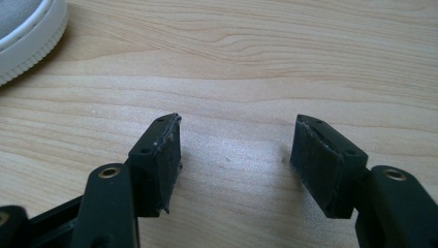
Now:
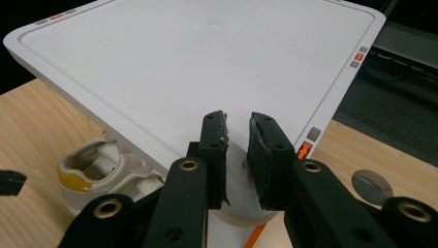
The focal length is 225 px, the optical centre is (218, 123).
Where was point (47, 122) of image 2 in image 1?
out of view
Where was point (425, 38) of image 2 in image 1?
out of view
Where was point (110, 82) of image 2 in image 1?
out of view
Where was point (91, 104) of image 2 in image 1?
out of view
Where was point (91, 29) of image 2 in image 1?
out of view
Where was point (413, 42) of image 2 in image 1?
out of view
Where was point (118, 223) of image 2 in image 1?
on the gripper
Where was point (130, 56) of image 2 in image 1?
out of view
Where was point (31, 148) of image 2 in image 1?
out of view
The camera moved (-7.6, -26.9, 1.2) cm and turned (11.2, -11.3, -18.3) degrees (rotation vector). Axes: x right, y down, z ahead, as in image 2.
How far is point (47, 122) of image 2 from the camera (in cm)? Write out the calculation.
In image 1: out of view, so can't triangulate
Estimated depth ≈ 33.8 cm
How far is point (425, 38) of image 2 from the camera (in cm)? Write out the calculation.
In image 1: out of view, so can't triangulate
Estimated depth ≈ 117.3 cm
